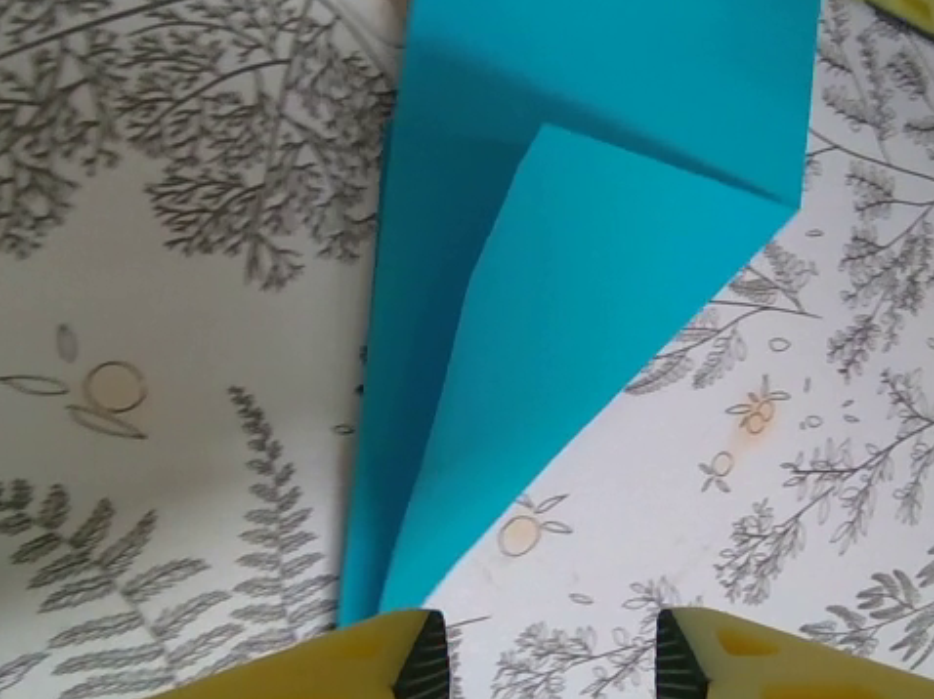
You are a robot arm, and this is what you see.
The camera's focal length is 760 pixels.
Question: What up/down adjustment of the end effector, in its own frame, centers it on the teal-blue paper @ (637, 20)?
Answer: The gripper should go 6.7cm up.

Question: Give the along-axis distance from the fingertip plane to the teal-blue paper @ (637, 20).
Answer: The teal-blue paper @ (637, 20): 8.8cm.

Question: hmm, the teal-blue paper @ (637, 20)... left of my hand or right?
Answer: Pretty sure it's right.

